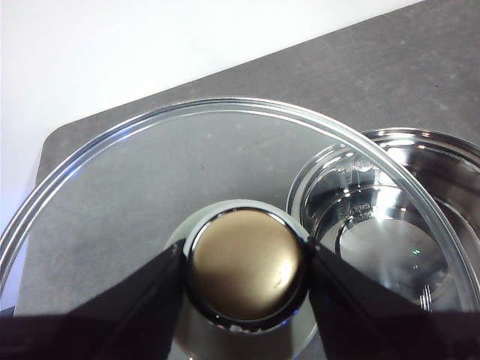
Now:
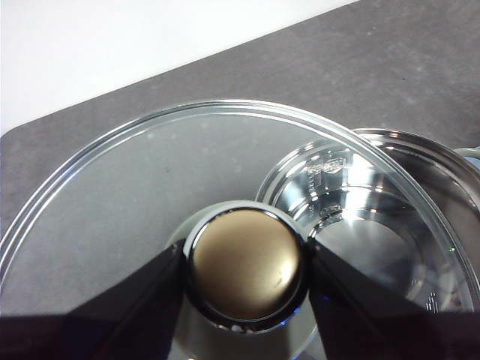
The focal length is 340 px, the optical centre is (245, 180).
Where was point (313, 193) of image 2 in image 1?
[345, 190]
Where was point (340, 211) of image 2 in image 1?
[370, 208]
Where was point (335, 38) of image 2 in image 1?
[368, 47]
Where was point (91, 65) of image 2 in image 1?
[137, 69]
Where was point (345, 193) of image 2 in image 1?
[376, 191]
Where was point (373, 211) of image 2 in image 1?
[403, 209]
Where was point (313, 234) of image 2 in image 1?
[343, 230]
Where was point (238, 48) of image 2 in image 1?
[273, 55]
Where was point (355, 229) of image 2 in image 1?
[384, 227]
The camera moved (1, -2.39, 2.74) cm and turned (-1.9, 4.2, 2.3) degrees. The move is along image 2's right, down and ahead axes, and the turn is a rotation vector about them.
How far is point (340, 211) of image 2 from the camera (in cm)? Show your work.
In image 1: (370, 208)
Lens distortion: small
With the camera's turn undone = (370, 208) rotated by (1.9, -4.2, -2.3) degrees = (343, 192)
Disparity in y = 192 - 211 = -19 px
Pixels from centre = 192 - 180 = 12 px
Depth = (focal length * move down - pixels from centre * move ahead) / disparity = (340 * (-2.39) - 12 * 2.74) / (-19) = (-812.6 - 32.88) / (-19) = -845.48 / (-19) = 44.5 cm
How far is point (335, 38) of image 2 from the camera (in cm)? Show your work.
In image 1: (368, 47)
Lens distortion: small
With the camera's turn undone = (368, 47) rotated by (1.9, -4.2, -2.3) degrees = (336, 33)
Disparity in y = 33 - 38 = -5 px, too small to triangulate
Depth ≈ 75.8 cm
